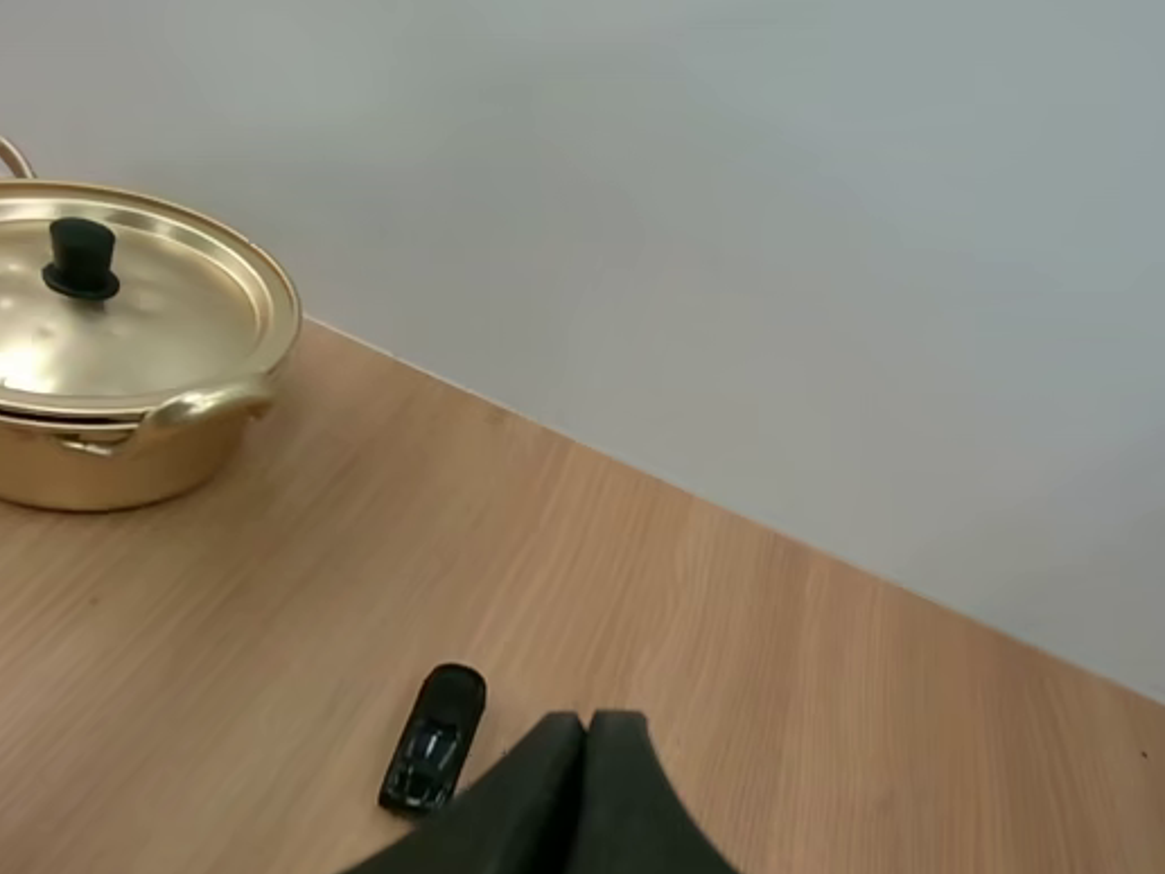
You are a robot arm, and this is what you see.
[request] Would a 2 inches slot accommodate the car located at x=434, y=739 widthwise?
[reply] yes
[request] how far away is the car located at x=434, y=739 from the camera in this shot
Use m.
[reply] 0.352 meters
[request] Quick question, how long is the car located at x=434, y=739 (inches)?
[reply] 2.6 inches
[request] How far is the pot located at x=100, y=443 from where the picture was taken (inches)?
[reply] 13.5 inches
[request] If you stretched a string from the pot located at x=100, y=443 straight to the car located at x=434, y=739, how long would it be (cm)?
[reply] 17.7 centimeters
